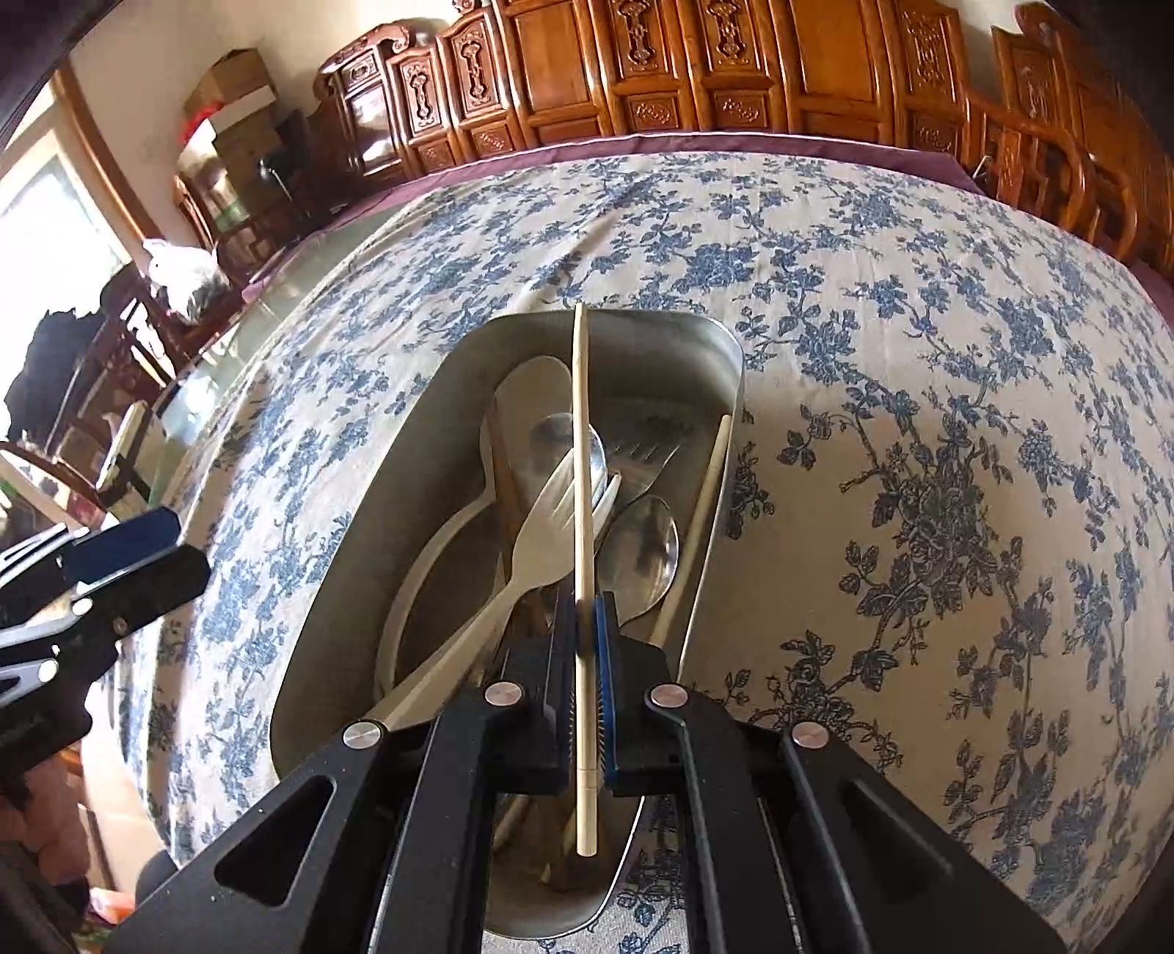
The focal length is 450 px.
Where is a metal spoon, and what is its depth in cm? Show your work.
Pixel: (646, 551)
Edges: (615, 518), (665, 595)
Span in the image = √((665 − 615)² + (595 − 518)²) = 92 px
True span ≈ 3.3 cm
Distance from the camera = focal length × true span ÷ span in the image = 450 × 3.3 ÷ 92 = 16.1 cm
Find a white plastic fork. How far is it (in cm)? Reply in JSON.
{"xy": [544, 536], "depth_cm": 16.0}
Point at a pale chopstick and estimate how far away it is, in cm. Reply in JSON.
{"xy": [582, 456], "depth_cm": 15.2}
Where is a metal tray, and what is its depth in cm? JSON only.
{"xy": [412, 470], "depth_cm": 17.1}
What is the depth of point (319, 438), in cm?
27.4
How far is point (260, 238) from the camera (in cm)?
110.0
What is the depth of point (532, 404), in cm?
18.8
